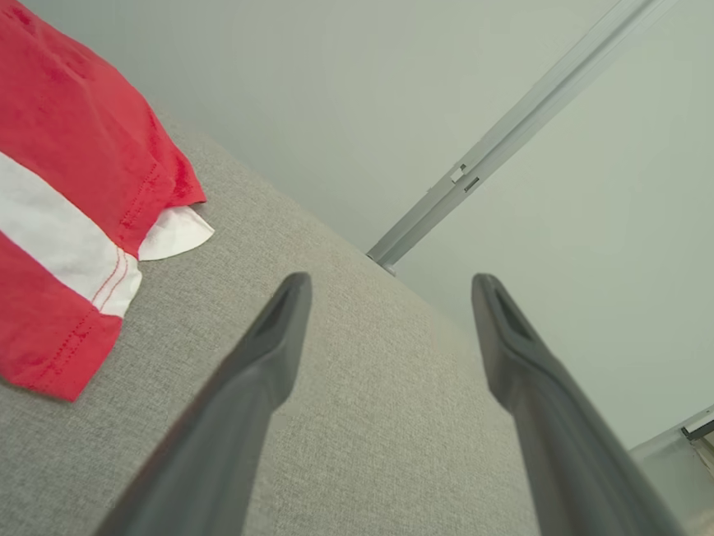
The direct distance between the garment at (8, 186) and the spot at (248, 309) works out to 14.9 centimetres.
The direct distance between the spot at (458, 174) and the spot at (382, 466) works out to 60.7 centimetres.
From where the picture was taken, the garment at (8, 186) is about 18.2 centimetres away.
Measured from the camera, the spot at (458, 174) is 76.3 centimetres away.
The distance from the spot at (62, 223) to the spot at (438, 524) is 29.2 centimetres.
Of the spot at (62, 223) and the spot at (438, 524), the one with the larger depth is the spot at (438, 524).
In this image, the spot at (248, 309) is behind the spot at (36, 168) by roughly 9.5 centimetres.
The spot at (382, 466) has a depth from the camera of 27.7 centimetres.
